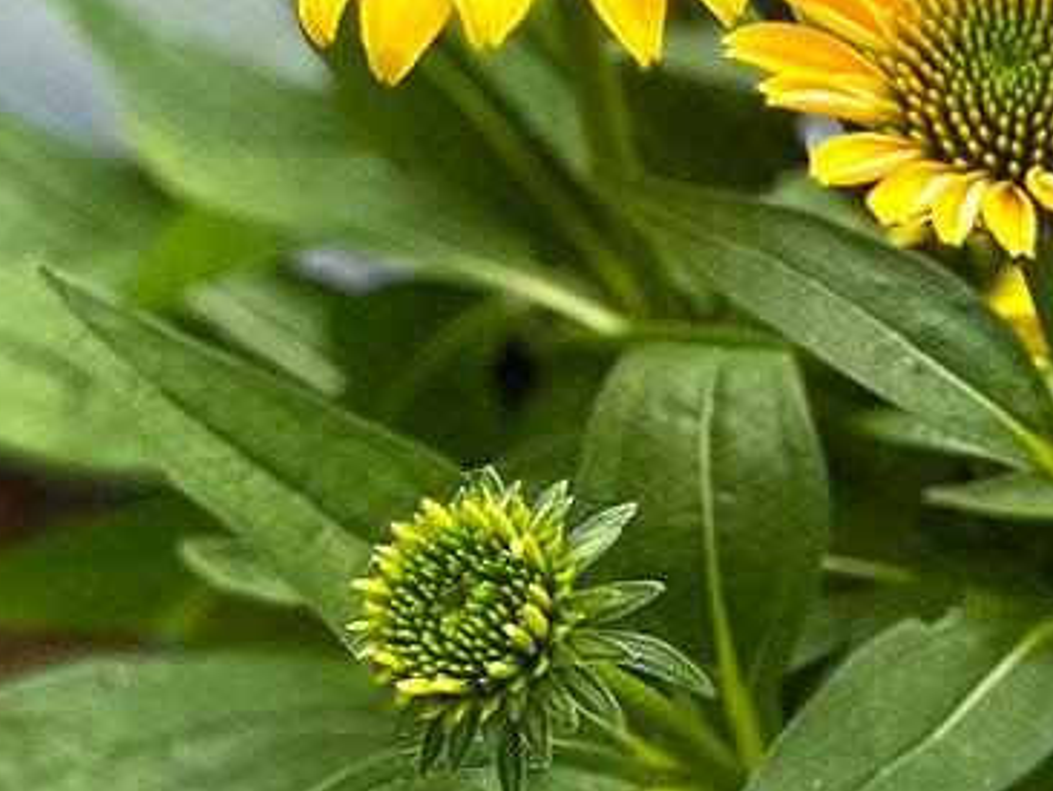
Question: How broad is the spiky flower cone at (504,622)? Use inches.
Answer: 1.3 inches or so.

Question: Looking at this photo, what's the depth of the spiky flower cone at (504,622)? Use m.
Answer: Around 0.392 meters.

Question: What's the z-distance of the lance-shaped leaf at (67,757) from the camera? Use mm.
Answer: Maybe 477 millimeters.

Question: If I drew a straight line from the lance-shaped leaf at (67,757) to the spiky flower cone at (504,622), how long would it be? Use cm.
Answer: approx 10.6 centimeters

